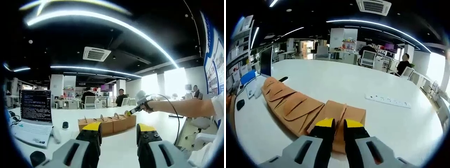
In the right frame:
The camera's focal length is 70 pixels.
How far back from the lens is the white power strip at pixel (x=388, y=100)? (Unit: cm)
The depth is 31.3 cm.
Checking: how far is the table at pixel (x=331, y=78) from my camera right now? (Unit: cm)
I'd estimate 47.5 cm.
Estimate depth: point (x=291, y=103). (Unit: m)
Around 0.145 m.
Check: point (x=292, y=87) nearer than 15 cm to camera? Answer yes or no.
No.
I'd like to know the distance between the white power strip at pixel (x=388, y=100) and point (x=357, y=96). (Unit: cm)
Around 17.2 cm.
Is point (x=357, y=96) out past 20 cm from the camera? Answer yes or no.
Yes.
